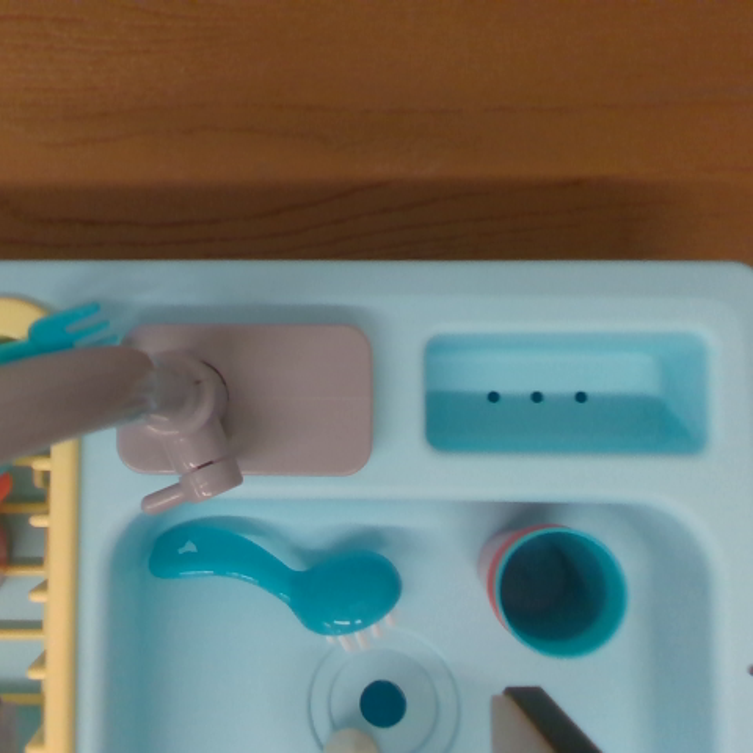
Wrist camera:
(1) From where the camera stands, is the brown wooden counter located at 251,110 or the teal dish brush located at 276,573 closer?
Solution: the teal dish brush
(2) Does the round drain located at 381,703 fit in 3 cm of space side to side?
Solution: yes
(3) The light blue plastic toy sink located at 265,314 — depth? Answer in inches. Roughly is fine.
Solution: about 13 in
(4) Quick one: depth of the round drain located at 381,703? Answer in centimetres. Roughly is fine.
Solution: about 38 cm
